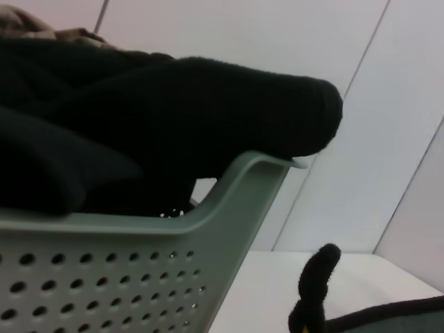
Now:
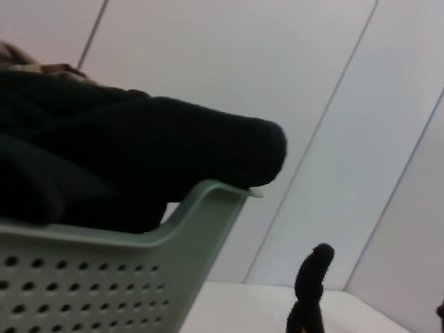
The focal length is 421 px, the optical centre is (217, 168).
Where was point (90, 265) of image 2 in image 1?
[119, 256]
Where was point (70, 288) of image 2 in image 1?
[97, 283]
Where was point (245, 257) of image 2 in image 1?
[273, 223]
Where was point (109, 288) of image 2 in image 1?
[142, 279]
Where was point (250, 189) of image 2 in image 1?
[294, 159]
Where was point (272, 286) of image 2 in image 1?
[300, 251]
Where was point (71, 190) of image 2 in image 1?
[93, 173]
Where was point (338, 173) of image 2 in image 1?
[370, 133]
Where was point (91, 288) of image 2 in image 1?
[121, 281]
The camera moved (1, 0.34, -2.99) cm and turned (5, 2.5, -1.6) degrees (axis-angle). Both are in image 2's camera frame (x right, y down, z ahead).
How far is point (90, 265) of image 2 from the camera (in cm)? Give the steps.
Match in image 1: (119, 256)
Lens distortion: small
Corrected for the turn = (119, 256) rotated by (-5, -2.5, 1.6) degrees = (94, 293)
Disparity in y = 293 - 265 = 28 px
Pixels from centre = 293 - 168 = 125 px
Depth = (focal length × move down - pixels from centre × move ahead) / disparity = (421 × 0.34 - 125 × (-2.99)) / 28 = (143.14 - (-373.75)) / 28 = 516.89 / 28 = 18.5 cm
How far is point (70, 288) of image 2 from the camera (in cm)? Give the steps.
Match in image 1: (97, 283)
Lens distortion: small
Corrected for the turn = (97, 283) rotated by (-5, -2.5, 1.6) degrees = (69, 322)
Disparity in y = 322 - 288 = 34 px
Pixels from centre = 322 - 168 = 154 px
Depth = (focal length × move down - pixels from centre × move ahead) / disparity = (421 × 0.34 - 154 × (-2.99)) / 34 = (143.14 - (-460.46)) / 34 = 603.6 / 34 = 17.8 cm
